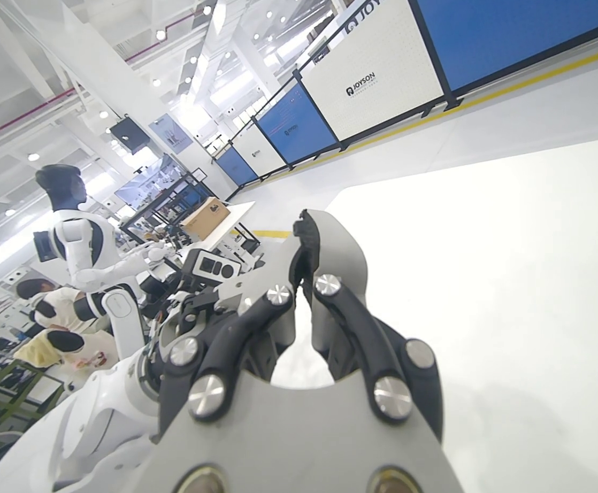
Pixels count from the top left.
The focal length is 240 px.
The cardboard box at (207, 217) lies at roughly 68.2 in from the camera.
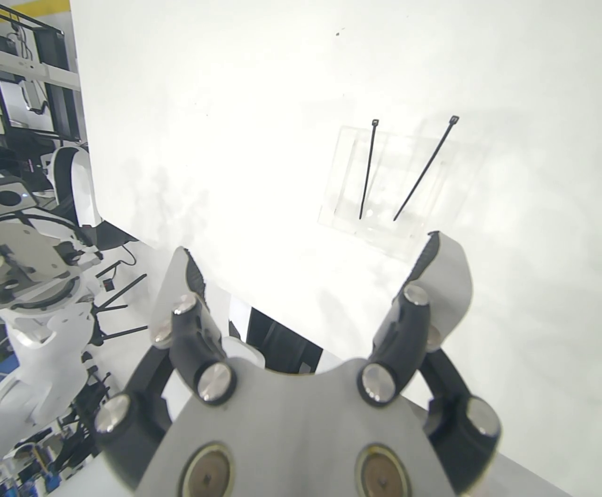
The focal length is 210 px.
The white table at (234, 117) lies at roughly 11.2 in from the camera.
